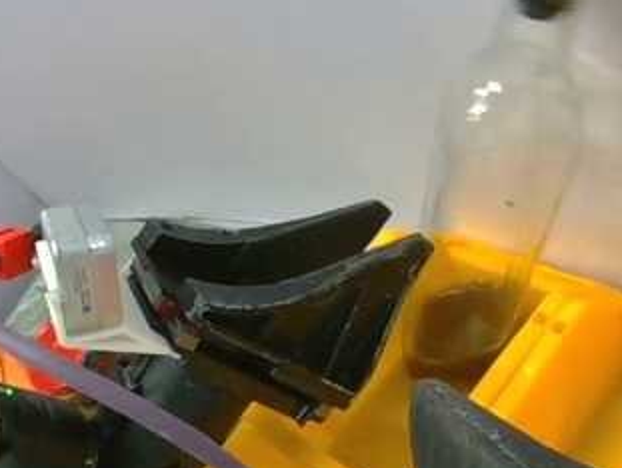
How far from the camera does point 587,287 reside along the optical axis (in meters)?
0.418

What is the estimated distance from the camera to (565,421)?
405mm

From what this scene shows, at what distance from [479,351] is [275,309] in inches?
7.14

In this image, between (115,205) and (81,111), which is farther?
(115,205)

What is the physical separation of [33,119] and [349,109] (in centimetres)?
32.9

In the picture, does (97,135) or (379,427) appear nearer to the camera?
(379,427)

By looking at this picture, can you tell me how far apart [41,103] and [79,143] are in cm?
4.8

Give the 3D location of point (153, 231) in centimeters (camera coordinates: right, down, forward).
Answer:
(-7.4, -0.1, 36.2)

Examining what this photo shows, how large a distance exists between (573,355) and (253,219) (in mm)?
311

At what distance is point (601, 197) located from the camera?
403mm

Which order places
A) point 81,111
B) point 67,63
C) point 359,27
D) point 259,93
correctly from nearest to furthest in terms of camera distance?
1. point 359,27
2. point 259,93
3. point 67,63
4. point 81,111

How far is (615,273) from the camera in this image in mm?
441

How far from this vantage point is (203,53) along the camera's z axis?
47.2cm

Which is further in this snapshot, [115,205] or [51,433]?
[115,205]

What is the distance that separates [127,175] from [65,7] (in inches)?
7.97

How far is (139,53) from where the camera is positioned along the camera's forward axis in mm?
503

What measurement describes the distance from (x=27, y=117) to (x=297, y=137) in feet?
0.921

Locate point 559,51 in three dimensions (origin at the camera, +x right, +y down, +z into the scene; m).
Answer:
(0.101, -0.075, 0.345)

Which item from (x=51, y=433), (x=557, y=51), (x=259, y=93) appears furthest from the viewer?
(x=259, y=93)

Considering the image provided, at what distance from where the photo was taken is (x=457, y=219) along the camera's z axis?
448mm

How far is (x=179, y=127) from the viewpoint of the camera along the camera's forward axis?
562 mm

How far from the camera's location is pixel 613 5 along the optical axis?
31.5 centimetres

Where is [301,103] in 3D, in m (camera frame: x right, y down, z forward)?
(-0.007, -0.076, 0.472)
